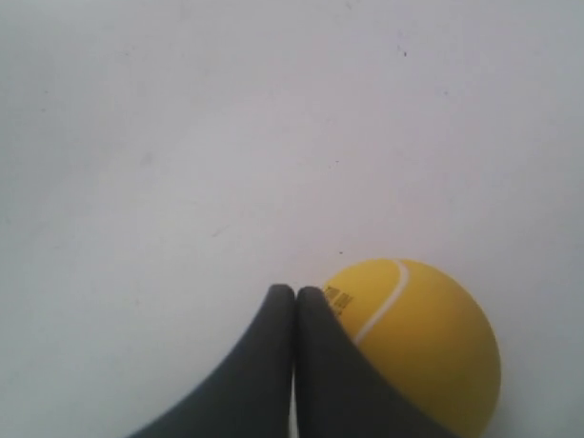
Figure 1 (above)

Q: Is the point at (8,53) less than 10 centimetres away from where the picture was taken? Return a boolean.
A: false
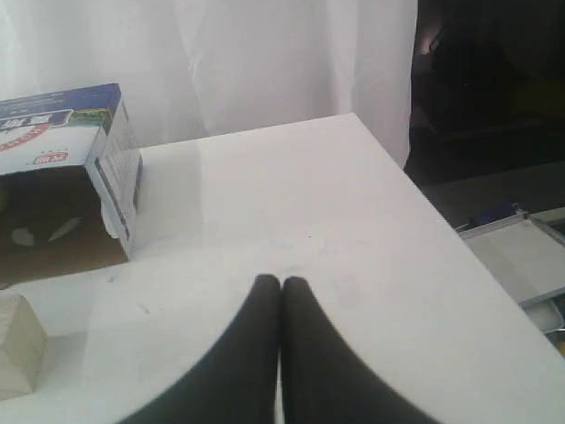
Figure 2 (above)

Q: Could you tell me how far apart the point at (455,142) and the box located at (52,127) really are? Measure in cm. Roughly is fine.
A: 194
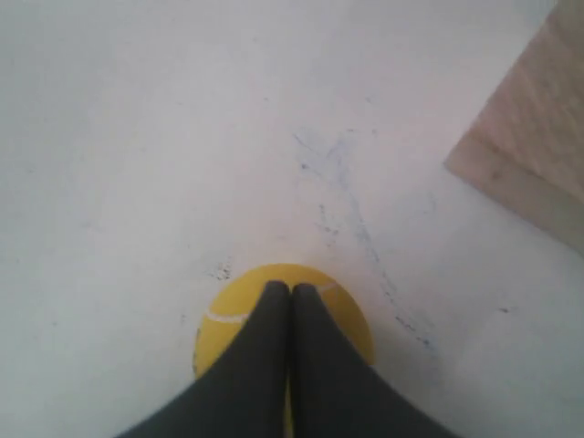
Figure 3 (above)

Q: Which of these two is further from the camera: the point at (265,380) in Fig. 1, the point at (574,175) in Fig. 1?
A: point at (574,175) in Fig. 1
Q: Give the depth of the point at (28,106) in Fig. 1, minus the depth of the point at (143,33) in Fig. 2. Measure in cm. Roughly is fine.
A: -52
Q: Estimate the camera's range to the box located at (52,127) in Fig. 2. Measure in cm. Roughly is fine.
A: 51
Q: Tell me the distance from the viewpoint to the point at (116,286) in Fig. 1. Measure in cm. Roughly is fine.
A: 18
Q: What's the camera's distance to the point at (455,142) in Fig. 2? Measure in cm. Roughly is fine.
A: 211
